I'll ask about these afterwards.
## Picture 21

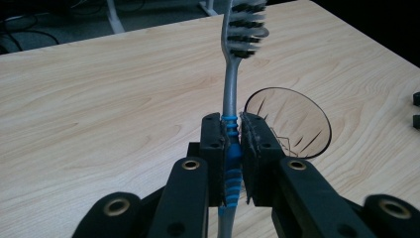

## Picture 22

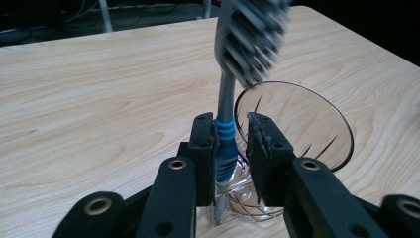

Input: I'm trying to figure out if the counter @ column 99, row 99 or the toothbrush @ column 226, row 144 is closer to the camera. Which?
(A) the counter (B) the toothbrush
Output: B
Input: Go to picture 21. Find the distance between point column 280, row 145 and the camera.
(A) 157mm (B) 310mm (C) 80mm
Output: C
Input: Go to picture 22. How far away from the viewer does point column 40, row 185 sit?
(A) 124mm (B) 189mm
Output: B
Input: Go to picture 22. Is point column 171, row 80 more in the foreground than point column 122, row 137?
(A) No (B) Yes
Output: A
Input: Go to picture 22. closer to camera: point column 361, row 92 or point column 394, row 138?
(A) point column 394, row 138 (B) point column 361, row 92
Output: A
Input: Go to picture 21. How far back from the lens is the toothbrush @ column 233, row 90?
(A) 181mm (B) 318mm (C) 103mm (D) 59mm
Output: C
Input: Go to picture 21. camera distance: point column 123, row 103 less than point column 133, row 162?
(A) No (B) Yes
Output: A
